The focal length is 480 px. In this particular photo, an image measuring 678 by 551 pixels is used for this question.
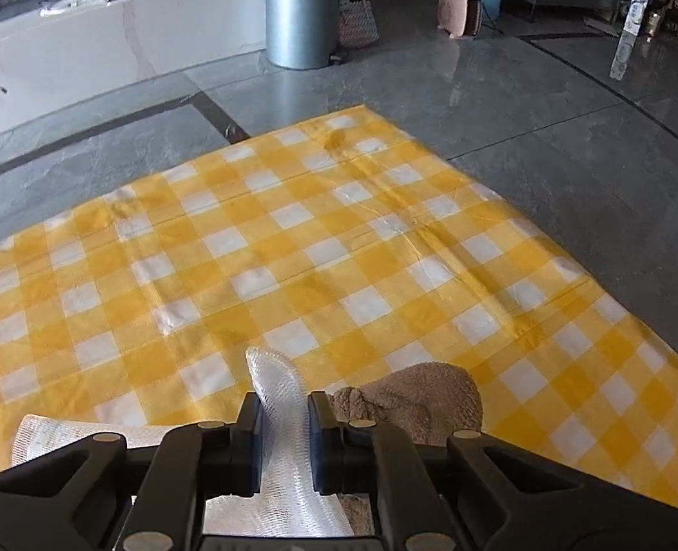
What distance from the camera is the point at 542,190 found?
1.19 metres

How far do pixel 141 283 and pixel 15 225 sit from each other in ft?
2.82

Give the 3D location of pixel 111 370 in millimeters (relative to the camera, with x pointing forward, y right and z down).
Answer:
(289, -149, 62)

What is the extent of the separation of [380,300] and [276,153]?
0.20m

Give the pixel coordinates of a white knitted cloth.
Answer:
(278, 396)

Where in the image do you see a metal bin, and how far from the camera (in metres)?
(299, 8), 1.362 metres

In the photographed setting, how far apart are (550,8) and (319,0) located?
2113 millimetres

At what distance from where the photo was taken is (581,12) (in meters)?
2.69

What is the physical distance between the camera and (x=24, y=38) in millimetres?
1061

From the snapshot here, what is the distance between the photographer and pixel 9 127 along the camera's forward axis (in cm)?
120.3

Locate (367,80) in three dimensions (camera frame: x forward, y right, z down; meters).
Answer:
(1.500, 0.104, -0.642)

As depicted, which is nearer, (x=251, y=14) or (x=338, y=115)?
(x=338, y=115)

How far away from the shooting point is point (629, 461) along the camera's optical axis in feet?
0.90

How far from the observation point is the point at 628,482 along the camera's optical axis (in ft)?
0.87

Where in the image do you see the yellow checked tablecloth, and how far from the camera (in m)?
[223,258], 0.364 m

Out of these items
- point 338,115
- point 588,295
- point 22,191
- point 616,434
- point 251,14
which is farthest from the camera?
point 251,14

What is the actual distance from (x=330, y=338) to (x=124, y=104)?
1.31 metres

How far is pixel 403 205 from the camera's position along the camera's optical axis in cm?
42.2

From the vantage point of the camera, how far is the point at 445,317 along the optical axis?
0.35 meters

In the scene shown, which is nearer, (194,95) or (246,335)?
(246,335)
